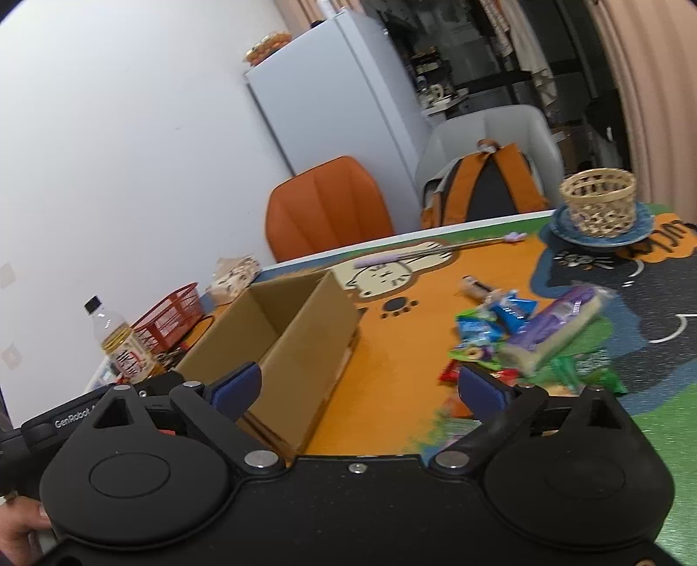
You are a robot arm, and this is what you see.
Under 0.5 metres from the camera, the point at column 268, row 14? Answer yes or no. no
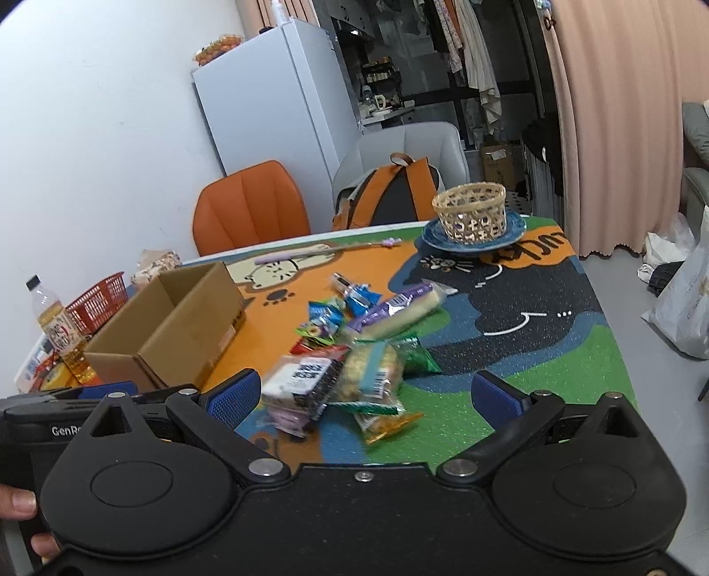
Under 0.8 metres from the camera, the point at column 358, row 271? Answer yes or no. yes
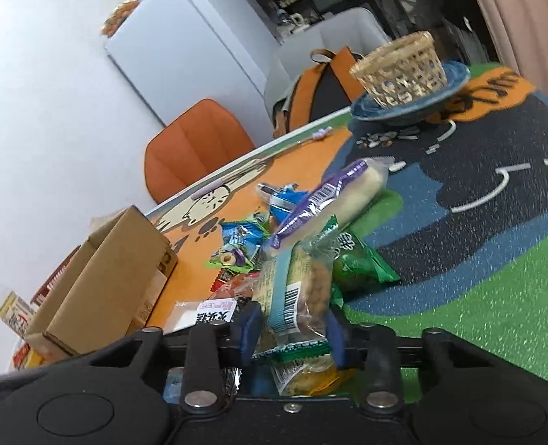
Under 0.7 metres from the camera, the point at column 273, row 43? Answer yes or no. no
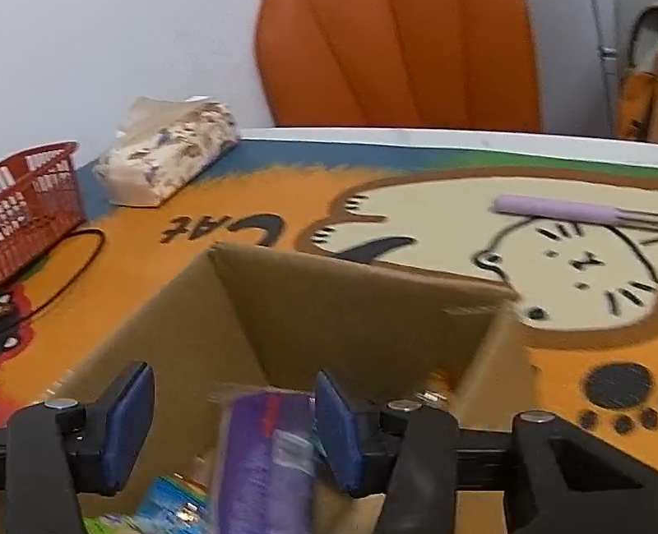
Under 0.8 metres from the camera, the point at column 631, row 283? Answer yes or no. yes
